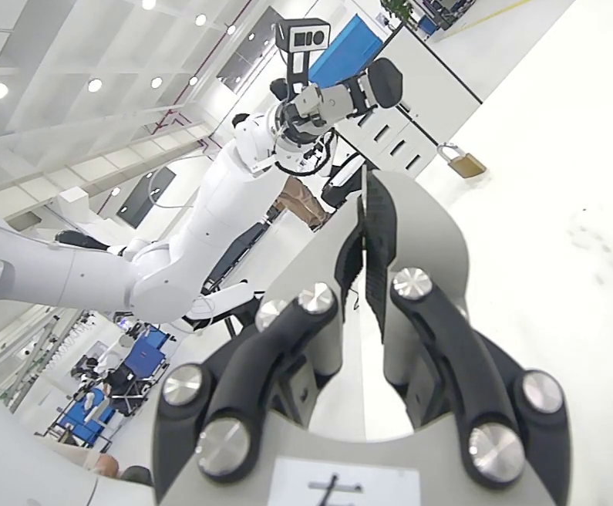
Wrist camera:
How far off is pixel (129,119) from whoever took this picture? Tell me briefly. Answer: About 18.5 feet from the camera.
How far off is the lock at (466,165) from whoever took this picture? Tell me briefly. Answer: About 1.5 feet from the camera.
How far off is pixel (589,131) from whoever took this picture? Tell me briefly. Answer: About 1.0 feet from the camera.
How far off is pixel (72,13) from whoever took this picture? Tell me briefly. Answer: About 11.5 feet from the camera.
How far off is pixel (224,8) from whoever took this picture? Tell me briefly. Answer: About 17.8 feet from the camera.
